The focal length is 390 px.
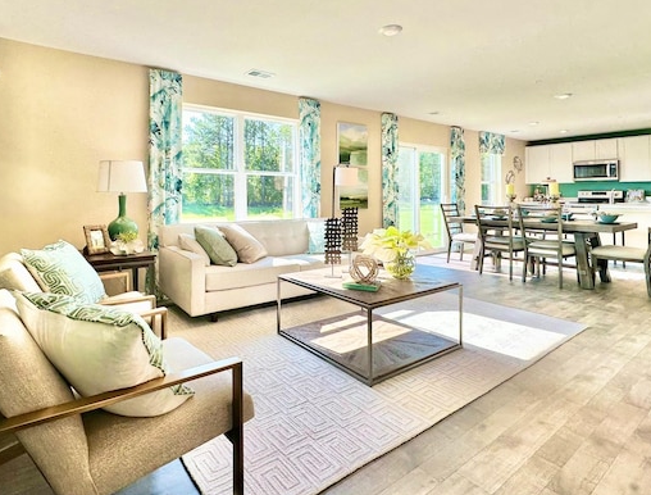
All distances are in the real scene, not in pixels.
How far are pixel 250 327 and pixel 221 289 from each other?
463 mm

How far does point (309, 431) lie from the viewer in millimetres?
1968

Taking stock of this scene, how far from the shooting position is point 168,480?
1.62 meters

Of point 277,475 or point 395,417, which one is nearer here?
point 277,475

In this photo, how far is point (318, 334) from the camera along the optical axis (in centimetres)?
329

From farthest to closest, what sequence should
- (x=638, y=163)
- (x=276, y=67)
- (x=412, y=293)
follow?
(x=638, y=163), (x=276, y=67), (x=412, y=293)

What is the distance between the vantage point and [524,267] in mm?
5304

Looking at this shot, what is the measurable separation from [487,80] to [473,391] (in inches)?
154

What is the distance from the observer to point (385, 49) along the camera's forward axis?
12.0 feet

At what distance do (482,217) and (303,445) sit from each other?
201 inches

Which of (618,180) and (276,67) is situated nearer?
(276,67)

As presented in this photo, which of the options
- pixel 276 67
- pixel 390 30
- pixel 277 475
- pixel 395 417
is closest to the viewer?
pixel 277 475

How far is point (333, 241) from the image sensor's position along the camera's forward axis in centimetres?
338

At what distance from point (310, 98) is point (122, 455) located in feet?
16.7

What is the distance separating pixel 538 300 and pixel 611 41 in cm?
258

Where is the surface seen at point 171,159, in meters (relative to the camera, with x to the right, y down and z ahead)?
(-1.73, -0.98, 4.18)

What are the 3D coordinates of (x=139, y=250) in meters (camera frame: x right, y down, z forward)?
(-1.74, 0.03, 3.51)

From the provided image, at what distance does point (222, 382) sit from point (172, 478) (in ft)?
1.75

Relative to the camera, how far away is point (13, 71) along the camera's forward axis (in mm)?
3234

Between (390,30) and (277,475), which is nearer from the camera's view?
(277,475)

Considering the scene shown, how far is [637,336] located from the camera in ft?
11.0

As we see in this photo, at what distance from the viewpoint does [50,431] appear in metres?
1.05

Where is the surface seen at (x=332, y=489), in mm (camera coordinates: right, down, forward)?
(21, 947, 1599)
